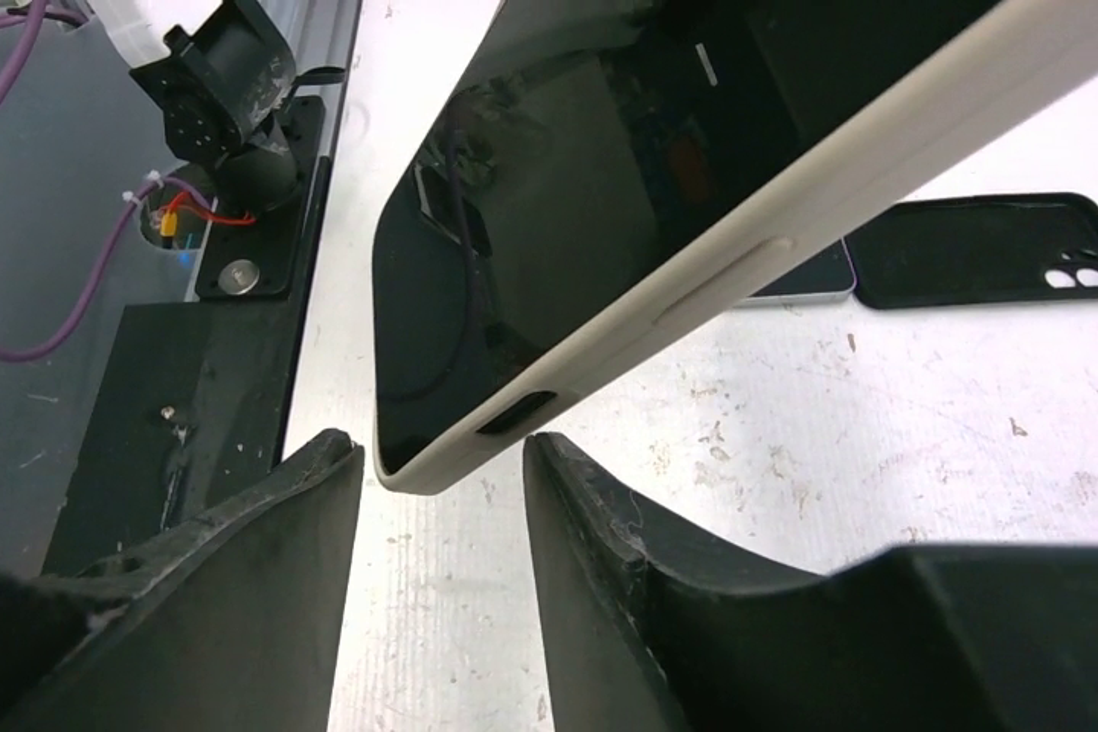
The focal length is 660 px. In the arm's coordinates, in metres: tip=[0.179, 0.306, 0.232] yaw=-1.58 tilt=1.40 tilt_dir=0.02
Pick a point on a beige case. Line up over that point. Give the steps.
Beige case: at (1025, 54)
Spot straight below the gripper: (439, 446)
Offset right in the picture ≈ 0.059 m
Offset up in the picture ≈ -0.014 m, ignoring height (the point only appears above the landing spot because of the viewpoint)
Picture right, in the arm's axes = (cos(yaw), sin(yaw)) = (cos(-1.58), sin(-1.58)) = (-0.009, -1.000)
Picture up, in the arm's axes = (-sin(yaw), cos(yaw)) = (1.000, -0.009)
Move = offset right × picture right + offset up × picture up = 0.059 × (-0.009, -1.000) + (-0.014) × (1.000, -0.009) = (-0.015, -0.059) m
New position = tip + move = (0.179, 0.306) + (-0.015, -0.059) = (0.164, 0.247) m
Length of the move = √((-0.015)² + (-0.059)²) = 0.061 m
Lined up already (within 0.02 m)? 0.061 ≥ 0.02, so no
